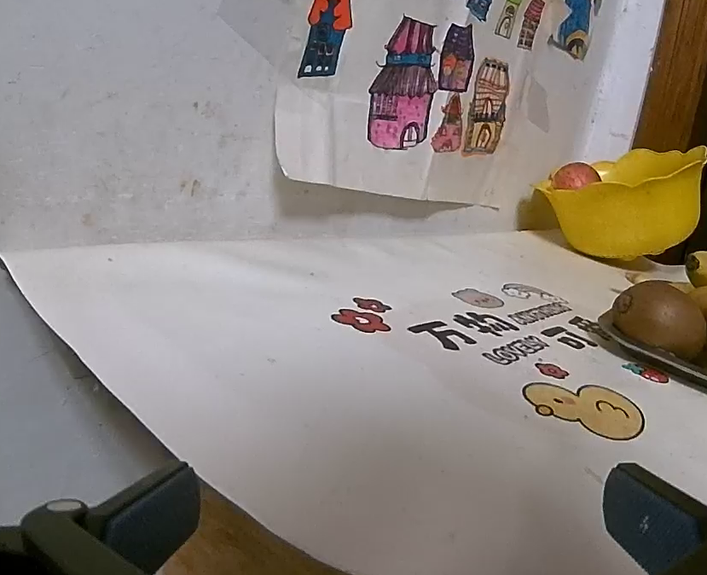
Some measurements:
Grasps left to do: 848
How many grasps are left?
There are 848 grasps left to do.

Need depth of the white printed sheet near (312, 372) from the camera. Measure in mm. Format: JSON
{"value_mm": 267}

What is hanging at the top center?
It is a white sheet with colorful drawings of buildings.

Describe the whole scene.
A white mat printed with cartoon pictures and writing covers a surface beside a pale, stained wall. A yellow bowl with a wavy rim and a plate of fruit sit on the right, and a sheet of colorful building drawings hangs on the wall. Two dark gripper fingers reach in from the bottom corners.

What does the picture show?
It shows a gripper's view of a white printed mat with fruit and a yellow bowl on the right, and colorful drawings on the wall behind.

